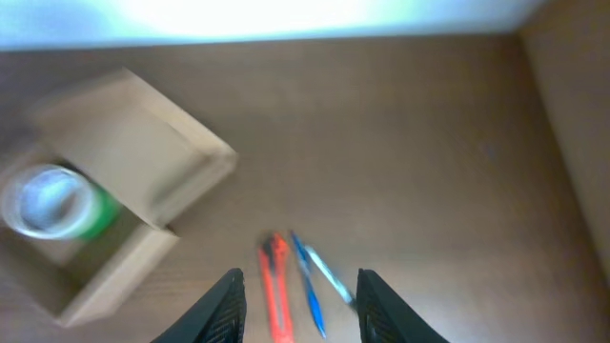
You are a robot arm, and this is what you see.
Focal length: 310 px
The straight-line distance between the gripper tips and the red utility knife is 15 inches.
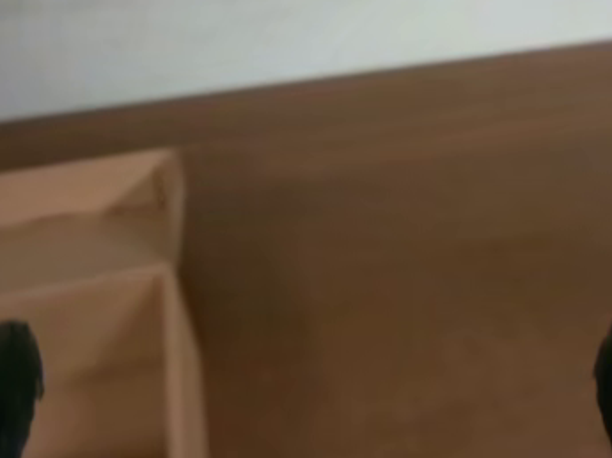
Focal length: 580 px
The straight-line distance between the gripper tips and the box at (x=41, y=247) is 15 inches.
